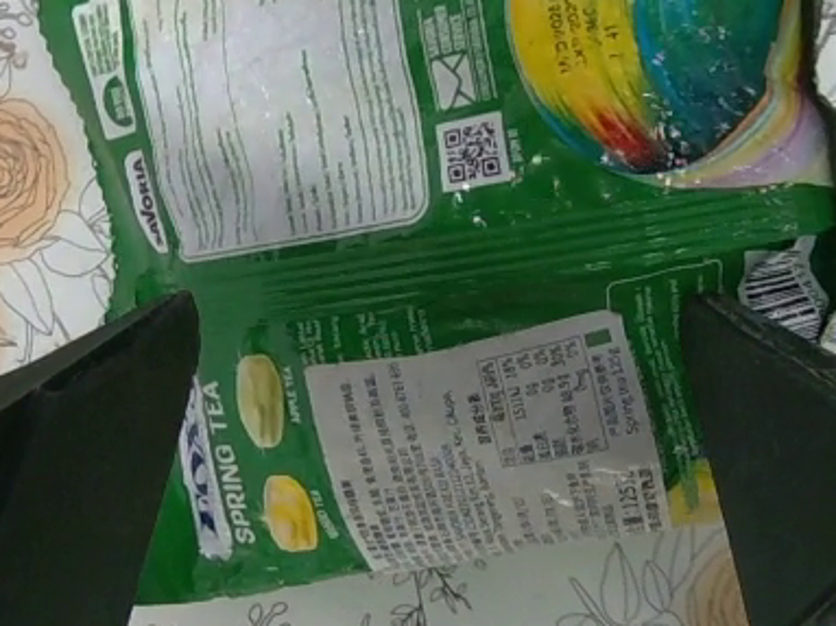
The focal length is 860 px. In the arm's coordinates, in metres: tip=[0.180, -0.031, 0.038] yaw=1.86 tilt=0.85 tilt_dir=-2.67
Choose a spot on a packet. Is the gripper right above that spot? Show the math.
Packet: pixel (439, 158)
Where the gripper would land: (440, 317)
Error right in the image ≈ 0.001 m
Error up in the image ≈ 0.028 m
Image right, in the arm's axes = (cos(yaw), sin(yaw)) = (cos(1.86), sin(1.86)) = (-0.285, 0.958)
Image up, in the arm's axes = (-sin(yaw), cos(yaw)) = (-0.958, -0.285)
Move = error right × image right + error up × image up = 0.001 × (-0.285, 0.958) + 0.028 × (-0.958, -0.285) = (-0.027, -0.007) m
Target = tip + move = (0.180, -0.031) + (-0.027, -0.007) = (0.153, -0.038) m
Distance to move = √((-0.027)² + (-0.007)²) = 0.028 m
Lined up (within 0.02 m)? 0.028 ≥ 0.02, so no
